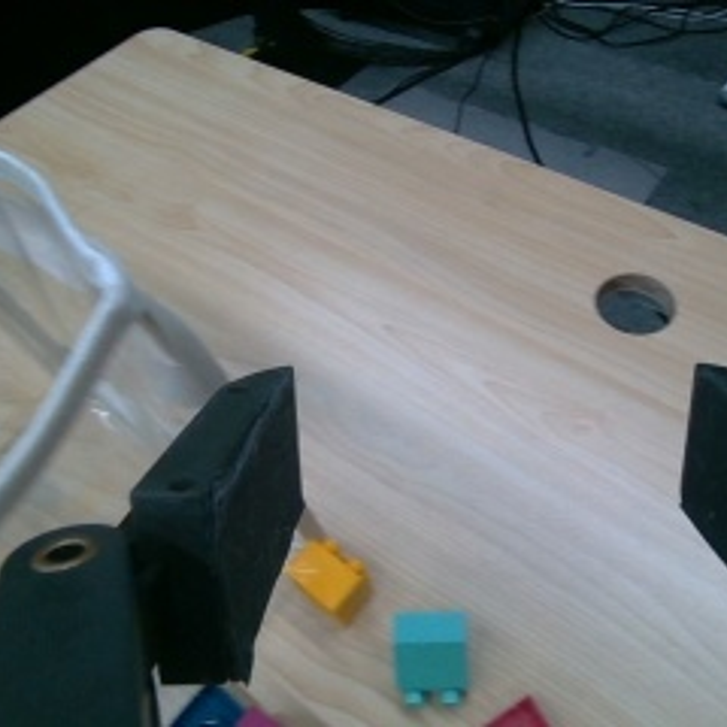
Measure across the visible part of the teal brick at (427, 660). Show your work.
Physical size: about 3.1 cm
Opposite edges: (395, 660), (468, 660)
Apparent size = 468 - 395 = 73 px
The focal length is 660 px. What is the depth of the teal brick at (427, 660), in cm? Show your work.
Distance from the camera = focal length * physical size / apparent size = 660 * 3.1 / 73 = 28.0 cm
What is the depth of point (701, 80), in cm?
161.5
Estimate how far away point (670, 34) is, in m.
1.74
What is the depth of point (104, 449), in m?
0.38
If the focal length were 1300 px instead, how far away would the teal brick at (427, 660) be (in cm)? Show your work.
Distance from the camera = focal length * physical size / apparent size = 1300 * 3.1 / 73 = 55.2 cm
